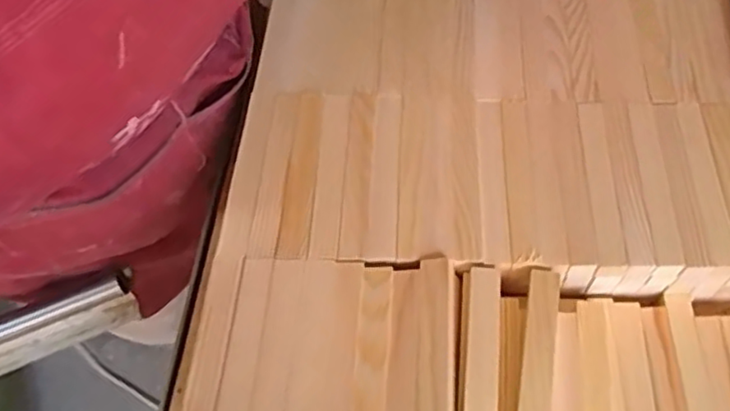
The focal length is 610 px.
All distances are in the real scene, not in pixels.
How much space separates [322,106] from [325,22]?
95 millimetres

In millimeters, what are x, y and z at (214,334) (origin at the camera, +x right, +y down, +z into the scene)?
(-95, 83, 440)

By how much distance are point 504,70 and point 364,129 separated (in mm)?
128

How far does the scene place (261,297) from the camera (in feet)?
1.451

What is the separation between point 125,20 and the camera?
0.273 metres

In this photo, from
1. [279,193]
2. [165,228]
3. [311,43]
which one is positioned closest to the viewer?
[279,193]

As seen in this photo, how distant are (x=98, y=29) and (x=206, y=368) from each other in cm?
24.3

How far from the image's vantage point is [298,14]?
0.552 m

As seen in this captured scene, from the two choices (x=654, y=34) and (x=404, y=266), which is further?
(x=654, y=34)

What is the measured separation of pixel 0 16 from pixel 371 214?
27.4 centimetres

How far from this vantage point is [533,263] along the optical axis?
42.4 cm

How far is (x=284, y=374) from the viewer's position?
16.47 inches

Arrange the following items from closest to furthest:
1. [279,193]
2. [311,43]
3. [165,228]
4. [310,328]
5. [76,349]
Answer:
[310,328], [279,193], [311,43], [165,228], [76,349]

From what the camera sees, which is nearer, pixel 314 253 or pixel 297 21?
pixel 314 253

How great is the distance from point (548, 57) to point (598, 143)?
0.293 ft

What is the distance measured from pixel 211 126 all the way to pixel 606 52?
0.338m

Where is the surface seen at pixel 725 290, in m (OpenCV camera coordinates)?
(0.277, 0.067, 0.442)

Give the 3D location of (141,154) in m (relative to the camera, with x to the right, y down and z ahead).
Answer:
(-0.156, -0.039, 0.475)

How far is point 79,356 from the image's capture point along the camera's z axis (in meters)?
1.410

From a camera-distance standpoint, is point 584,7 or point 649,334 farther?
point 584,7

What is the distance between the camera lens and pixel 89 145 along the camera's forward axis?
320 millimetres

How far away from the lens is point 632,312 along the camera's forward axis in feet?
1.505

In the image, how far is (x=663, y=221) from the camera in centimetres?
42.3
